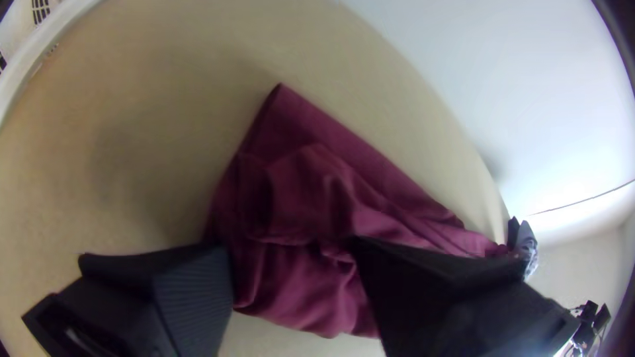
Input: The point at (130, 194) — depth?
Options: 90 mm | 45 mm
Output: 90 mm
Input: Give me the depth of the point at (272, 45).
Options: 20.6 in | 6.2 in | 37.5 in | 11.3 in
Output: 6.2 in
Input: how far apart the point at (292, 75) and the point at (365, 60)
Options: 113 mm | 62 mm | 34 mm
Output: 113 mm
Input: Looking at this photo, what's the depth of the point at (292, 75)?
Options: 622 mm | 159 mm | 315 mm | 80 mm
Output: 159 mm
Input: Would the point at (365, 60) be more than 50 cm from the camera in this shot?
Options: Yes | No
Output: No
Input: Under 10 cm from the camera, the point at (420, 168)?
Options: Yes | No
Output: No
